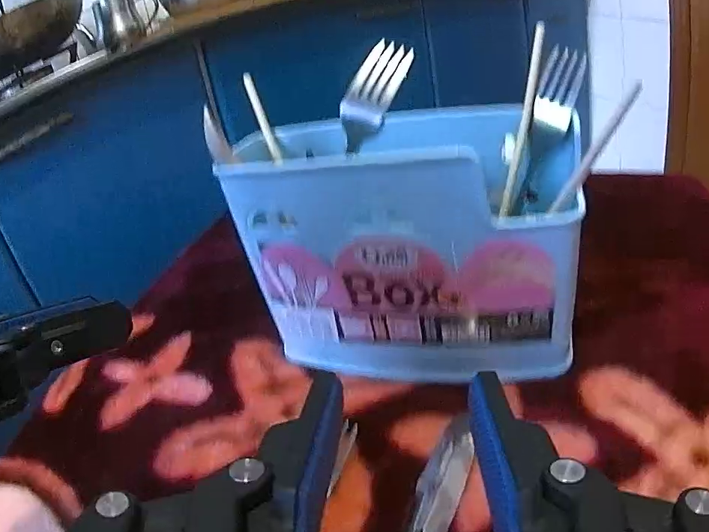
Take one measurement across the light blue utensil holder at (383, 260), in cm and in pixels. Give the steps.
Physical size: about 15.9 cm
Edges: (395, 112), (410, 381)
Apparent size = sqrt((410 - 395)^2 + (381 - 112)^2) = 269 px
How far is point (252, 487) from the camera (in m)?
0.073
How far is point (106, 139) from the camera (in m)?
0.532
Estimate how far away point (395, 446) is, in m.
0.228
